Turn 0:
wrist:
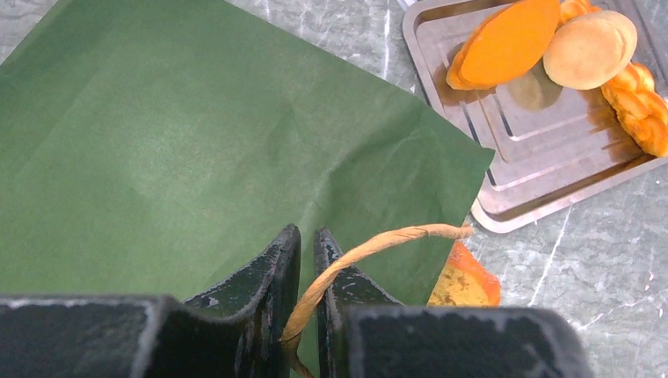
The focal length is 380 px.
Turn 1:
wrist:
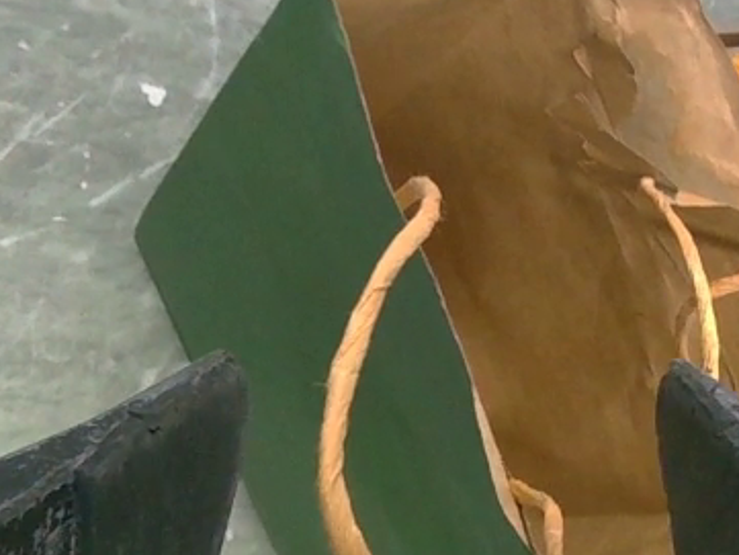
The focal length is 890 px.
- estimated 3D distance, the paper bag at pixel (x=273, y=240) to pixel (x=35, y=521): 22.0 centimetres.
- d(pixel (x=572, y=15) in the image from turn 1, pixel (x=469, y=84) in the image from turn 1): 5.9 centimetres.
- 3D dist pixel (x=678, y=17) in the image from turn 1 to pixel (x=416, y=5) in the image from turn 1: 9.5 centimetres.
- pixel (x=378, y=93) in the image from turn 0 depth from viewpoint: 37.1 centimetres.
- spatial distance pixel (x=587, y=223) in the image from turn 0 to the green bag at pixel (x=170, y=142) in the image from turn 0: 44.5 centimetres.
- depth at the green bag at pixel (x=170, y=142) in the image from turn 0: 31.3 centimetres.
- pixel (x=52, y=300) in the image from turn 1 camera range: 42.9 centimetres.
